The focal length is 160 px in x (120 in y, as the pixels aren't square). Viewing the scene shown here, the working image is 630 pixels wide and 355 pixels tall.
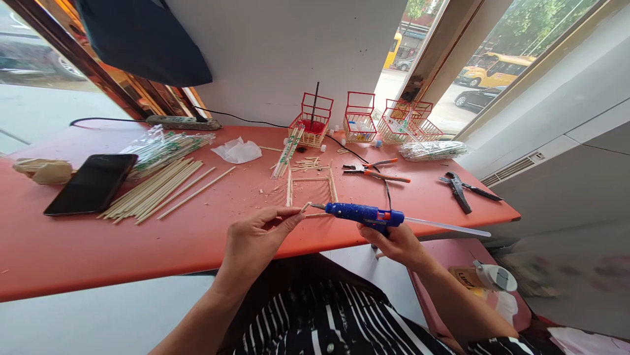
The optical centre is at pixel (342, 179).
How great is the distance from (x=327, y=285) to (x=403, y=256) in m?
0.249

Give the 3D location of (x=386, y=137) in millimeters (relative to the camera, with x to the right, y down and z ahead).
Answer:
(164, -206, 581)

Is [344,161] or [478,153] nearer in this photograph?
[344,161]

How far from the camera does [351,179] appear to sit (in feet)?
1.431

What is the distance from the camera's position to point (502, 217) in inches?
16.74

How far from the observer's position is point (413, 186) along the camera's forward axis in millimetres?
461

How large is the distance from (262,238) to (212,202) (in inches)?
8.79

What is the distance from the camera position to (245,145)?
1.463ft

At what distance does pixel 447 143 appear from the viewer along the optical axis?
0.557 m

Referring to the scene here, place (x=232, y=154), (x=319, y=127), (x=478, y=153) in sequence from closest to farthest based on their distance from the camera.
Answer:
(x=232, y=154), (x=319, y=127), (x=478, y=153)

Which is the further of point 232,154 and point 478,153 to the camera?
point 478,153

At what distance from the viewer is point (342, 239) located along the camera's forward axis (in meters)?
0.308

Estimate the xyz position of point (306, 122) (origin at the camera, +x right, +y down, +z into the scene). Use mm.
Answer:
(-120, -250, 518)

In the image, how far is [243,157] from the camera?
0.424 m

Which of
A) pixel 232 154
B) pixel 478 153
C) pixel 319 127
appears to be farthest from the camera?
pixel 478 153

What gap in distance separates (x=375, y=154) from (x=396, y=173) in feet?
0.417

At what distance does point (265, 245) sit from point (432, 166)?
57.5 cm

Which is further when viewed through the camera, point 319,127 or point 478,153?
point 478,153

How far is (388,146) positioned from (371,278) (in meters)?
0.945

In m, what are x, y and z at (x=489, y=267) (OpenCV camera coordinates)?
(0.446, 0.352, 0.478)

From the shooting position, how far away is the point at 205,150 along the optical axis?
1.426ft

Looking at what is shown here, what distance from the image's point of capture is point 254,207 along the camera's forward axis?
33.0 centimetres

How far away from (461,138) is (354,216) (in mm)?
1272
